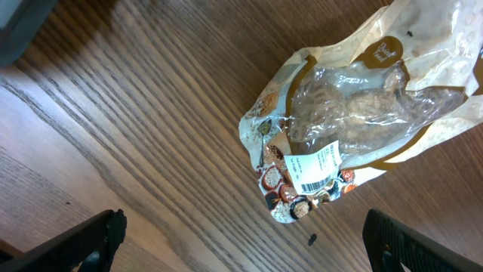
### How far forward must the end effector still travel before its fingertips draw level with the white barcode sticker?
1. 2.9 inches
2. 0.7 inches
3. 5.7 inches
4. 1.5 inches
1

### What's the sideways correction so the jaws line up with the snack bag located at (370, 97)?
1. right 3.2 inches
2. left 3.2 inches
1

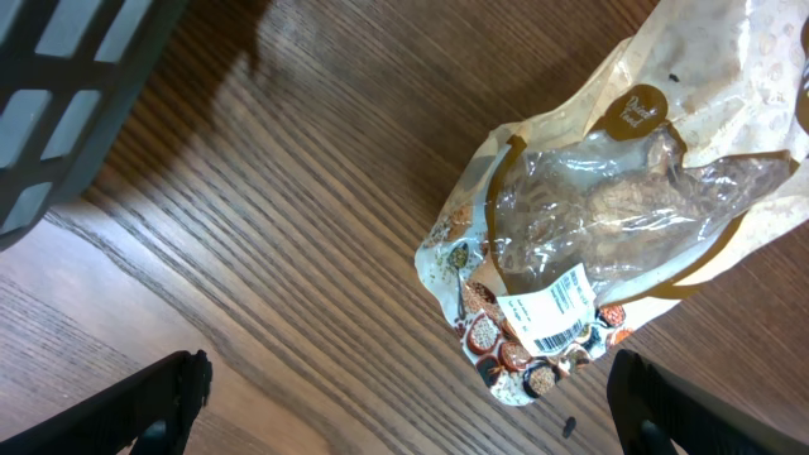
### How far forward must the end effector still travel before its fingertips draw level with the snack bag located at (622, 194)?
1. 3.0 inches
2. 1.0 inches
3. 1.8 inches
1

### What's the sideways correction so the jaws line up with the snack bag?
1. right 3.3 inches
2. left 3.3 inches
1

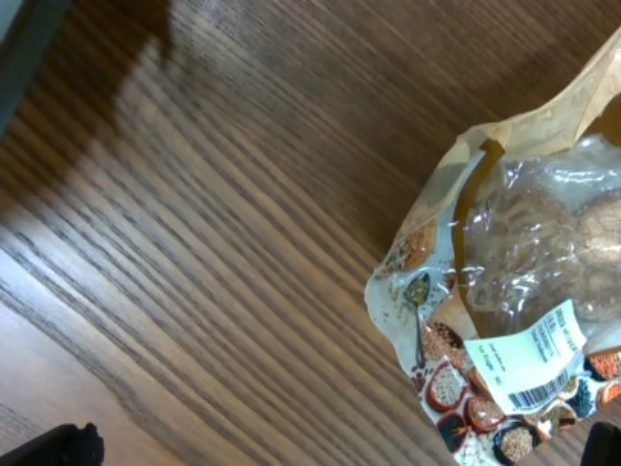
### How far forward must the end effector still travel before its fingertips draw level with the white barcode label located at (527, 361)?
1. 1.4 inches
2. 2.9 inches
2

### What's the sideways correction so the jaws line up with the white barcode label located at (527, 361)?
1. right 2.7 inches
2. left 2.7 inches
1

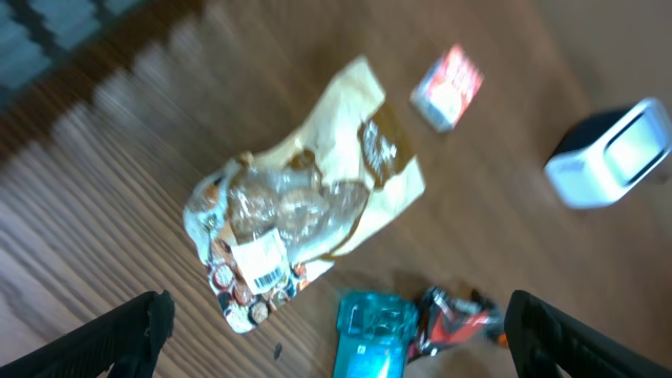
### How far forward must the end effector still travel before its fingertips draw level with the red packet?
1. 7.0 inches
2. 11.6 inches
2

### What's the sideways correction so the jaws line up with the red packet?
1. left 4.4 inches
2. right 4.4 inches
2

